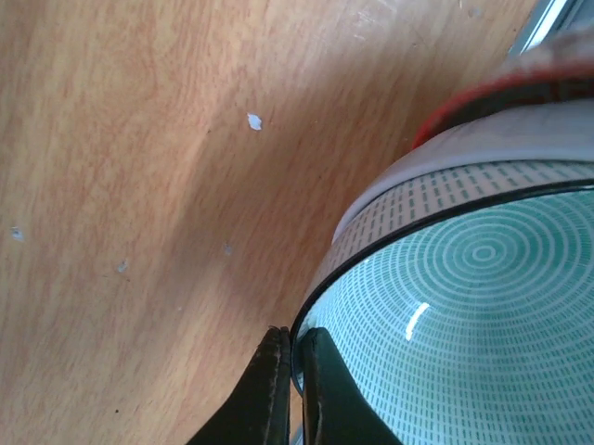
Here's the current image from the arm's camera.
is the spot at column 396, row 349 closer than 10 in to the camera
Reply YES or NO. YES.
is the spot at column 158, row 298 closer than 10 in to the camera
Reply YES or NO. YES.
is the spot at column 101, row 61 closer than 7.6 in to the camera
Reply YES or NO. YES.
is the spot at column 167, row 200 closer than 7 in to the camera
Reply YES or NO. YES.
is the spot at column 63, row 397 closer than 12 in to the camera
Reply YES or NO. YES.
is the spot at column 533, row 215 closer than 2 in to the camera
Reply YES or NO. NO.
